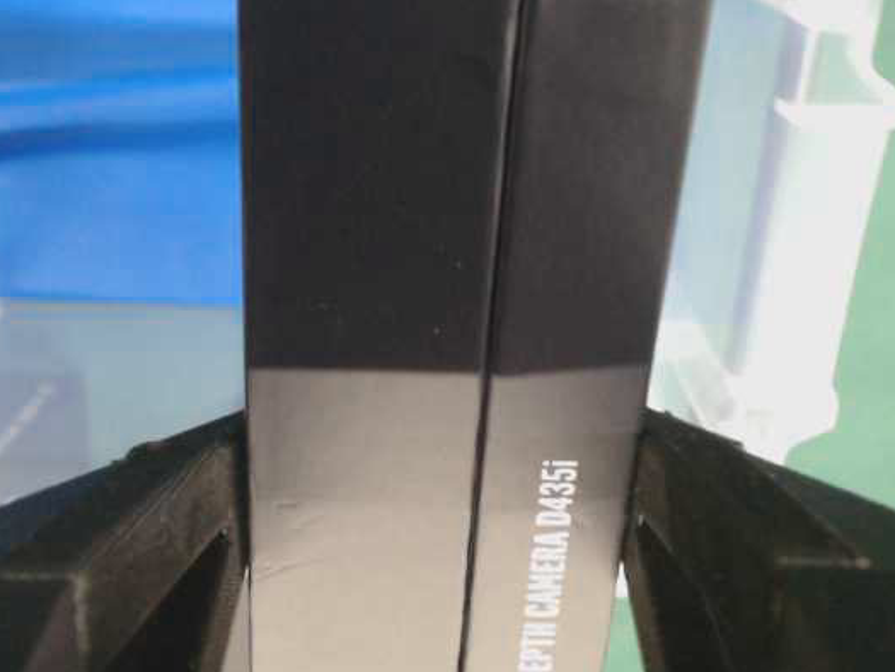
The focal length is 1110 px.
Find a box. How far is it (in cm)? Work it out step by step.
Pixel: (464, 277)
Edge pixels: (246, 365), (650, 365)
Size in pixels = 650 - 246 = 404 px
Real size: about 4.7 cm
Depth = focal length * real size / size in pixels = 1110 * 4.7 / 404 = 12.9 cm
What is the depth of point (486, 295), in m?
0.124
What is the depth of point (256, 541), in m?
0.139
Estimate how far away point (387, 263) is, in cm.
12.3
